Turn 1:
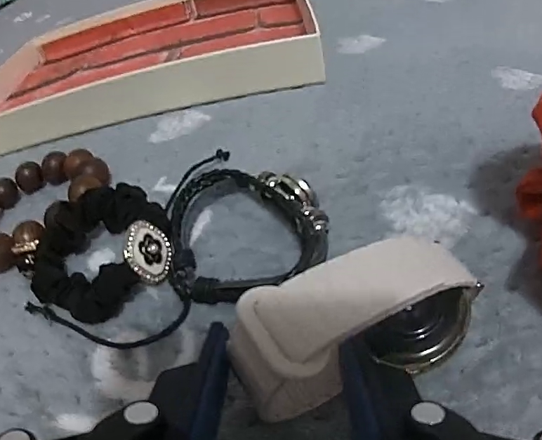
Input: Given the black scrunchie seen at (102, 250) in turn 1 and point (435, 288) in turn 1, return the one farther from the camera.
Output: black scrunchie seen at (102, 250) in turn 1
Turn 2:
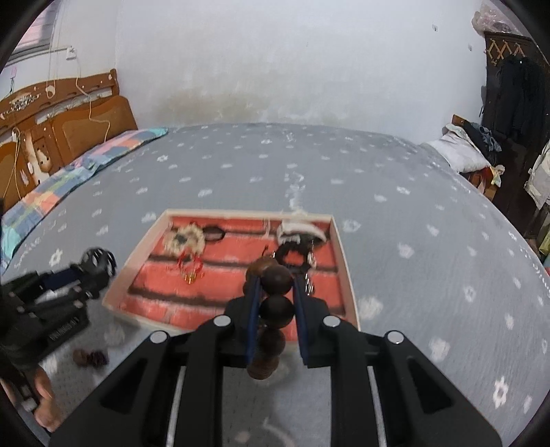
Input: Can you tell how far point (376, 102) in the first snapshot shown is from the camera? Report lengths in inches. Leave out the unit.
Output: 9.4
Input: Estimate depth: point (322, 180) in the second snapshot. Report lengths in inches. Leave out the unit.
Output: 22.8
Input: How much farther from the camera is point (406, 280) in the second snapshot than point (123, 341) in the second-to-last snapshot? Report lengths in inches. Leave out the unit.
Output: 5.4
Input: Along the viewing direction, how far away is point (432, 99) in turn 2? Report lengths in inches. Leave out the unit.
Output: 40.8
